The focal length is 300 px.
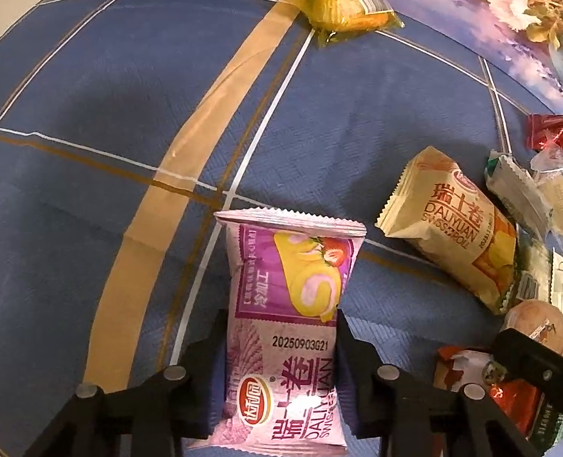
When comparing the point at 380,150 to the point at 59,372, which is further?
the point at 380,150

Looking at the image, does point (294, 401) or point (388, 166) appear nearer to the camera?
point (294, 401)

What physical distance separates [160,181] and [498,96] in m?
0.330

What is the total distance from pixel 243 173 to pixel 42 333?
0.143m

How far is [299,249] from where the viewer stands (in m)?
0.104

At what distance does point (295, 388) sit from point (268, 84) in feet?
0.585

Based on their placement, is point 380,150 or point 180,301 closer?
point 180,301

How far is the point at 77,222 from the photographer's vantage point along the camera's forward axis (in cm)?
13.5

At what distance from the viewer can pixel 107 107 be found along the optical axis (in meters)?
0.163

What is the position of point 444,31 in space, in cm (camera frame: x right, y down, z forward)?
(19.5, -23.8, 25.4)

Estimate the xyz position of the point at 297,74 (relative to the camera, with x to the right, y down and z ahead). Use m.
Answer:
(0.012, -0.110, 0.190)

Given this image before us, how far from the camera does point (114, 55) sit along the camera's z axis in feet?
0.600

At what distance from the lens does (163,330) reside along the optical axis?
0.405 ft

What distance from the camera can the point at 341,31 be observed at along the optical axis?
0.203 m

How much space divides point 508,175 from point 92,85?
28.9 centimetres

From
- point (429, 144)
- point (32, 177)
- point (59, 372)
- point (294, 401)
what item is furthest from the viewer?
point (429, 144)

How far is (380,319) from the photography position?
0.138 metres

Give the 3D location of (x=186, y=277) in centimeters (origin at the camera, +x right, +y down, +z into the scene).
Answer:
(-4.5, 2.3, 13.4)

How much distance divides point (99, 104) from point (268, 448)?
219 millimetres

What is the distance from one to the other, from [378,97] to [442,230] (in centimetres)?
11.8

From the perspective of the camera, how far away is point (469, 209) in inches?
4.88

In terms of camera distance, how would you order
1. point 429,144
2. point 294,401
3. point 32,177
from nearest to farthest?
point 294,401, point 32,177, point 429,144

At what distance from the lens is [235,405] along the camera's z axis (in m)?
0.084
